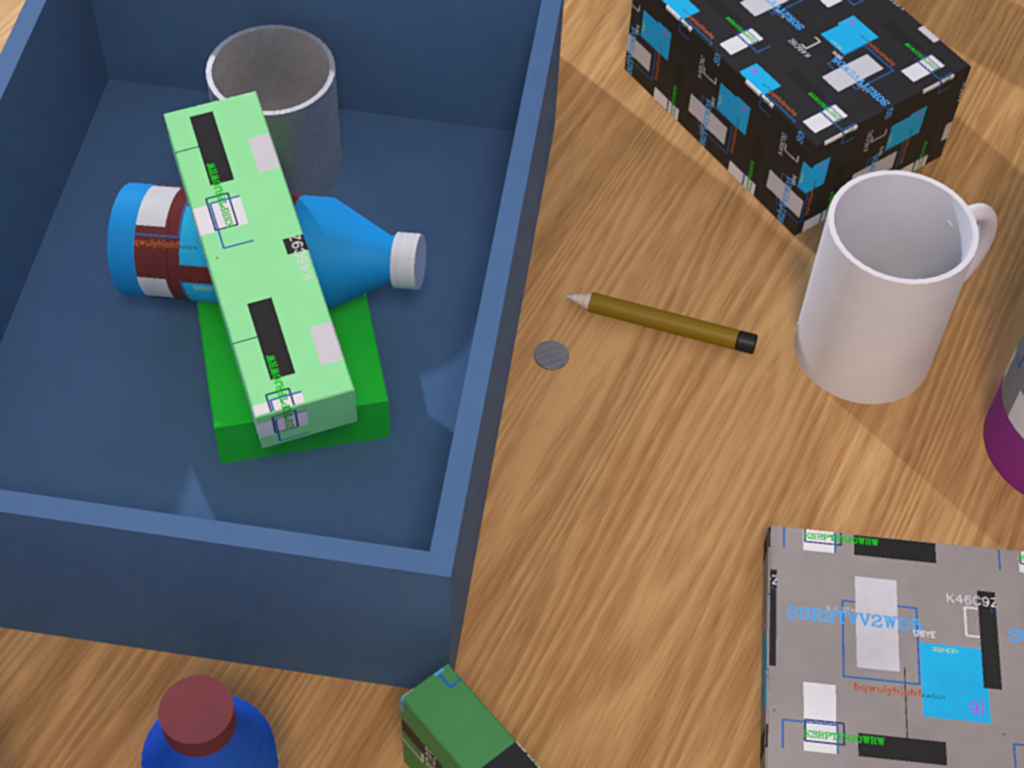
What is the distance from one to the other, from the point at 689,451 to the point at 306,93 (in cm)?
33.0

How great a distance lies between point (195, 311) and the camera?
3.212 ft

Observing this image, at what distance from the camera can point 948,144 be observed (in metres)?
1.081

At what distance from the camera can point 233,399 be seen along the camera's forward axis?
900 mm

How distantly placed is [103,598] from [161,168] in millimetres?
329

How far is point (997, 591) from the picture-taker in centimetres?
86.9

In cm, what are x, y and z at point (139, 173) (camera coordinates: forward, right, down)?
(104.0, -23.0, -13.0)

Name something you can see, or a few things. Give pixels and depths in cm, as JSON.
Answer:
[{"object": "box", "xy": [799, 91], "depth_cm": 99.2}, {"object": "mug", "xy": [873, 312], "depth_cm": 89.5}]

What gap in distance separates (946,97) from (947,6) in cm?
16.7

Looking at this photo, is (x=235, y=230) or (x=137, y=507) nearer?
(x=235, y=230)

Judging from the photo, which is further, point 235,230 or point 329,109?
point 329,109

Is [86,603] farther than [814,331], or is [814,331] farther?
[814,331]

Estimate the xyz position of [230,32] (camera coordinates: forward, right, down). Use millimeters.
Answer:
(1038, -173, -216)

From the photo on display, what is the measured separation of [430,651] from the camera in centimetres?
81.0

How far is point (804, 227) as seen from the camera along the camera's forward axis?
1.030m

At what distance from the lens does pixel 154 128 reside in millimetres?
1063

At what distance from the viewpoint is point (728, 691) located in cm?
85.2

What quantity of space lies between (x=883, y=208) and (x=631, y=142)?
19.6 centimetres
